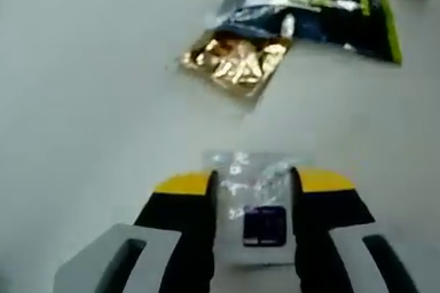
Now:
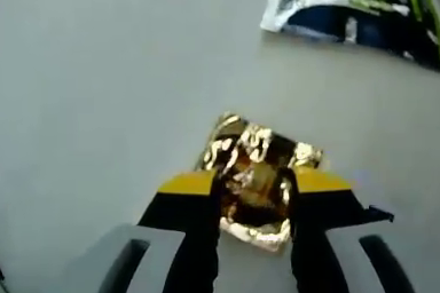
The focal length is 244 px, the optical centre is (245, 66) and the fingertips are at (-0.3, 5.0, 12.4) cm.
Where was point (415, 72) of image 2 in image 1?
[367, 65]
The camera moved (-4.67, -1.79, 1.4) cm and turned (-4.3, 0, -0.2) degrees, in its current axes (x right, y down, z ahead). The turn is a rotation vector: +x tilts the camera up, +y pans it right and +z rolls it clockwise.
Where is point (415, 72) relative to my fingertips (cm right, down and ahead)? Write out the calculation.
Same point in image 1: (367, 65)
Lens distortion: too large to triangulate
Estimated depth ≈ 14.7 cm
Right of the camera ≈ 12.5 cm
Down from the camera ≈ 0.4 cm
From the fingertips = (right, down, depth) - fingertips = (12.5, 0.4, 14.7) - (-0.3, 5.0, 12.4) = (12.8, -4.6, 2.3) cm
If I closed now, would that point be between the fingertips? no
